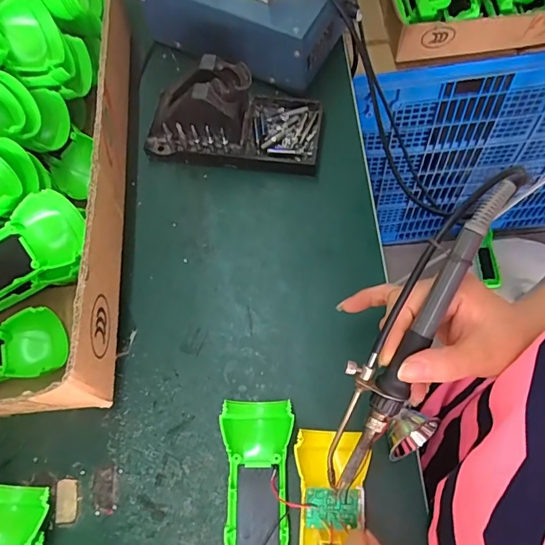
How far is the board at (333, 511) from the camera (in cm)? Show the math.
Endpoints: (305, 509), (363, 509)
True span ≈ 3.9 cm
Apparent span = 363 − 305 = 58 px
Focal length ≈ 460 px
Distance from the camera = focal length × true span / apparent span = 460 × 3.9 / 58 = 30.9 cm
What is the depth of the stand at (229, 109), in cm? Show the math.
Endpoints: (155, 108), (322, 127)
True span ≈ 15.1 cm
Apparent span = √((322 − 155)² + (127 − 108)²) = 168 px
Distance from the camera = focal length × true span / apparent span = 460 × 15.1 / 168 = 41.3 cm
